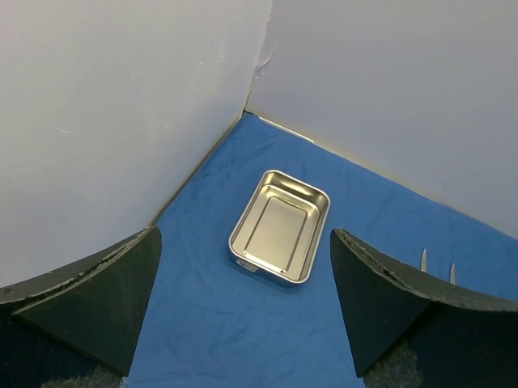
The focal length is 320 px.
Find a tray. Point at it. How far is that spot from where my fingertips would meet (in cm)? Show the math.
Where the fingertips would meet: pixel (246, 234), depth ~ 14.9 cm
Tray: pixel (273, 238), depth ~ 64.8 cm
Forward = object depth - fingertip depth = 64.8 - 14.9 = 49.9 cm
Right of the fingertips ~ 3.9 cm
Down from the fingertips ~ 6.7 cm
Straight-line distance = sqrt(forward**2 + right**2 + down**2) = sqrt(49.9**2 + 3.9**2 + 6.7**2) = 50.5 cm
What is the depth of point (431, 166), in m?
0.80
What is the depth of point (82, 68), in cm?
27.7
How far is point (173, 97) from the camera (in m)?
0.46
